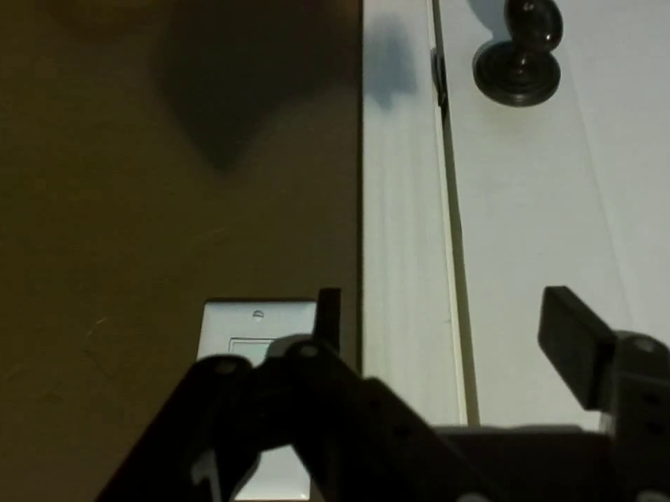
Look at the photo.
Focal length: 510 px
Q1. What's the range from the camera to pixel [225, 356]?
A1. The depth is 12 centimeters.

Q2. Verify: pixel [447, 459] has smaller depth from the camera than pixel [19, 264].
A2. Yes

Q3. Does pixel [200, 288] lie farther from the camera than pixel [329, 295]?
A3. Yes

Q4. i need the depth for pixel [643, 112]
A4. 40 centimeters, roughly.

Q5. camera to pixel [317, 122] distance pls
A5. 41 centimeters.

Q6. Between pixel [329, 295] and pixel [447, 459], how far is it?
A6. Estimated: 8 centimeters.

